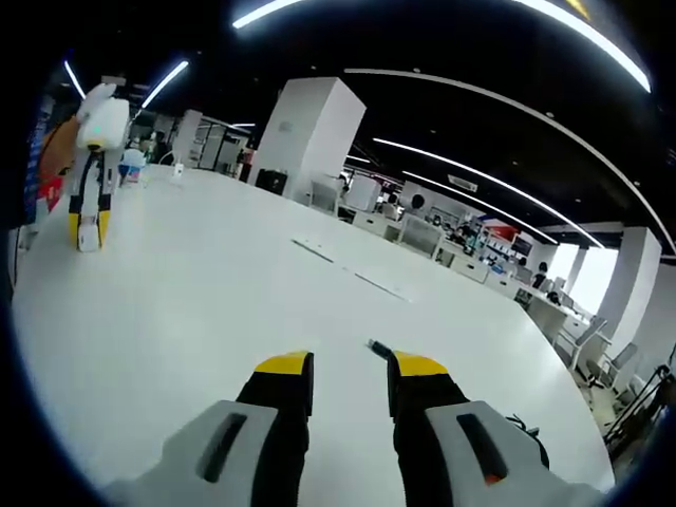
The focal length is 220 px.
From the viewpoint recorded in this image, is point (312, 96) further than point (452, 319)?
Yes

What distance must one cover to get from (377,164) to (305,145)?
2555mm

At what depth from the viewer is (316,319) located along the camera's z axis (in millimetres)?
251

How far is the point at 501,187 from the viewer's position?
4.128 metres

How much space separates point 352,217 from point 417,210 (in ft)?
5.117

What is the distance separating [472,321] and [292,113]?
11.883 ft

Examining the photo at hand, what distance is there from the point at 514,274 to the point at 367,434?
10.677 ft

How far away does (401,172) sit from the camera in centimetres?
484.3

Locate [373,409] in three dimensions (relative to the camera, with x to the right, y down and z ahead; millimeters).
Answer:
(18, 123, 149)

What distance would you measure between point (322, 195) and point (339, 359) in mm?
2733

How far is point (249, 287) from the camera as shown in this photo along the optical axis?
0.259 m

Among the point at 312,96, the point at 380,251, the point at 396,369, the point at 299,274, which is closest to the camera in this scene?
the point at 396,369

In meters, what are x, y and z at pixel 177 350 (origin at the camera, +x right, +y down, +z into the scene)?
(-0.136, 0.073, 0.125)

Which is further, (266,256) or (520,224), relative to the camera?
(520,224)

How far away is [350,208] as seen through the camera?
2618 millimetres

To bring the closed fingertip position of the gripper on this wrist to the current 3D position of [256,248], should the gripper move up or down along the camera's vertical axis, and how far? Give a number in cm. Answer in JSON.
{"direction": "up", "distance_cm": 7.1}

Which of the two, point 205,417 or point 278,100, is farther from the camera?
point 278,100

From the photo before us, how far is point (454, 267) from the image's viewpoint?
2.154m

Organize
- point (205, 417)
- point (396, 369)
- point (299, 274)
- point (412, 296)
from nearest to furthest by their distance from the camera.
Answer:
point (205, 417)
point (396, 369)
point (299, 274)
point (412, 296)

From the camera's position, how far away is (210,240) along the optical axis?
33.9 centimetres

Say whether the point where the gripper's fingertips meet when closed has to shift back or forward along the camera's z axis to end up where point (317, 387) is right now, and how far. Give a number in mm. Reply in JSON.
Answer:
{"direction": "forward", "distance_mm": 29}

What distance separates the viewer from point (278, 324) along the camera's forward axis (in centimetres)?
21.5

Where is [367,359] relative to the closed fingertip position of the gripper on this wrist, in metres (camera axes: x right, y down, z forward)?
(0.006, 0.049, 0.084)

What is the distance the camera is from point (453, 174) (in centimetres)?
447.4

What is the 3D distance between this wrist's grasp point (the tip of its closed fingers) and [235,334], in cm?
12.6

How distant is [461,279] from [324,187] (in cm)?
227.2

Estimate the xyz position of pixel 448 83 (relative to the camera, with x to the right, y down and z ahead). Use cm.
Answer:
(117.4, -208.4, 188.0)
